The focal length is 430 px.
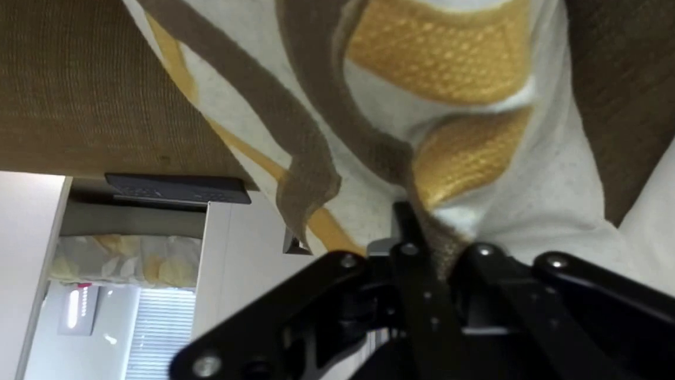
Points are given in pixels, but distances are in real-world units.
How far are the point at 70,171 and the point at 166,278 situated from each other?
365.5 centimetres

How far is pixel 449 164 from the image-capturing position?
4.91 inches

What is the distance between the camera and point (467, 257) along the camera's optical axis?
0.125 meters

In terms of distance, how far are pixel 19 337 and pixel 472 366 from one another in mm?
3182

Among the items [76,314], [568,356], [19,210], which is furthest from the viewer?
[76,314]

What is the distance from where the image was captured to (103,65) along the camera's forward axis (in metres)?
0.467

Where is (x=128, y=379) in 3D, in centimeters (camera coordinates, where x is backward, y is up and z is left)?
(-374.4, -163.0, 180.2)

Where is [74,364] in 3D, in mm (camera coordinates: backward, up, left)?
(-3628, -1455, 2191)

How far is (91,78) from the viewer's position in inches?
18.46

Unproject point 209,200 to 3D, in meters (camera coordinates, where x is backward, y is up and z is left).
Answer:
(-0.571, -0.013, 0.169)

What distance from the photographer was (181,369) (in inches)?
3.19

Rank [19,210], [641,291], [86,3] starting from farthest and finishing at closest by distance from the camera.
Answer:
1. [19,210]
2. [86,3]
3. [641,291]

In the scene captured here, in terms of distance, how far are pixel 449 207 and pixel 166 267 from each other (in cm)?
417.9

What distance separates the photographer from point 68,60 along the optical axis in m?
0.463

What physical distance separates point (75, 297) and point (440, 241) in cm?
441.4

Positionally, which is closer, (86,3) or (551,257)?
(551,257)

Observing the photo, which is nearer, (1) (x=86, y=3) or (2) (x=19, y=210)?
(1) (x=86, y=3)

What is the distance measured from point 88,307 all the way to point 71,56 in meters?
3.998

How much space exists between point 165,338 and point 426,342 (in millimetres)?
4380

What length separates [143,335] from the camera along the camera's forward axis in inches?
153.56

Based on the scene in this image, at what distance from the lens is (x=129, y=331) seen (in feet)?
12.638

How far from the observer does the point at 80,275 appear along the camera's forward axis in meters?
3.780

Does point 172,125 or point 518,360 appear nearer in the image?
point 518,360
